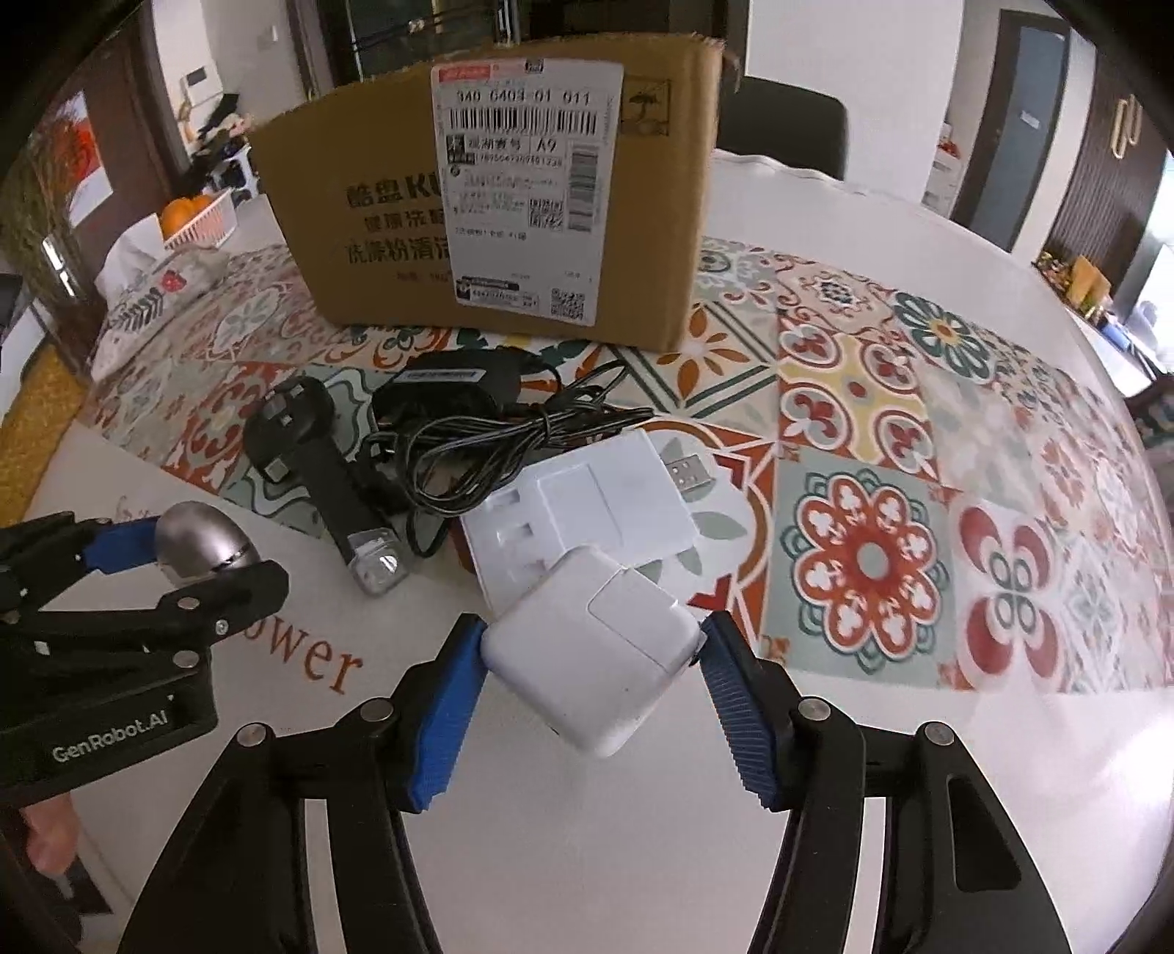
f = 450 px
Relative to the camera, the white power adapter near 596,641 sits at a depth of 4.1 inches.
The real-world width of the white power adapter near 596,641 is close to 1.6 inches.
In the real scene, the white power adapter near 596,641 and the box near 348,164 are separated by 8.8 inches, point to point.
